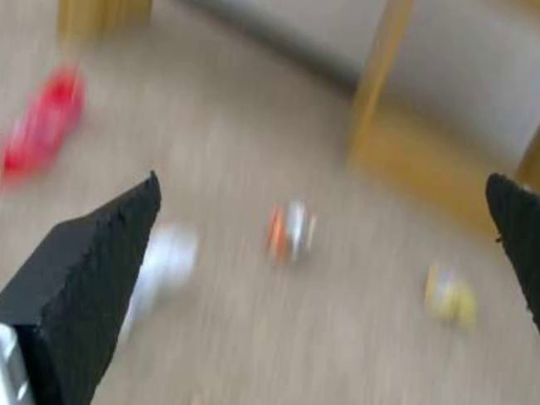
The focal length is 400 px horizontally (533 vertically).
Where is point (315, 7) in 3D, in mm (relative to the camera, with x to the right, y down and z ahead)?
(158, -508, 1371)

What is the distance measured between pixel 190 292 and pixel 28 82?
472 millimetres

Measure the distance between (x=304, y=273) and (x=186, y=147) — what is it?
1.015ft

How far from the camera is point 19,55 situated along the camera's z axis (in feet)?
2.65

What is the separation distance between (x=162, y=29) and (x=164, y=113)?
40.8cm

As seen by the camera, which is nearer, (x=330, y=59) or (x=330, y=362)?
(x=330, y=362)

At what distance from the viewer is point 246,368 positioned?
1.660ft

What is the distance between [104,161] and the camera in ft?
2.24

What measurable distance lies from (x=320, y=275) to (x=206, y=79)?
55.6 centimetres

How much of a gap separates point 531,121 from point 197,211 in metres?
1.25

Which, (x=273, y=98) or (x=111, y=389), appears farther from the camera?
(x=273, y=98)

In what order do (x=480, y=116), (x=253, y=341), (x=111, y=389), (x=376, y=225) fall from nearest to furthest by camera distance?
(x=111, y=389) < (x=253, y=341) < (x=376, y=225) < (x=480, y=116)

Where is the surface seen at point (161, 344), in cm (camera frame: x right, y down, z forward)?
(-13.1, 12.8, 49.0)

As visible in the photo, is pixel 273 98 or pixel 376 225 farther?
pixel 273 98

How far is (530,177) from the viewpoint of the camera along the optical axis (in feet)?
3.88

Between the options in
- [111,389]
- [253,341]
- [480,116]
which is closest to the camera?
[111,389]

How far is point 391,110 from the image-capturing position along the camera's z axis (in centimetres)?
113.4

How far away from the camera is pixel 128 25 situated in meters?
1.10

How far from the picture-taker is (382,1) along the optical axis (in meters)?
1.33

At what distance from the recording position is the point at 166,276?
1.636 ft

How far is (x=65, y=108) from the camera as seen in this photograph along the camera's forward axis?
2.217 feet

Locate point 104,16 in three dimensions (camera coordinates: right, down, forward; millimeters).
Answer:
(-403, -340, 983)

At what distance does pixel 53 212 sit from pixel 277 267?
13.04 inches
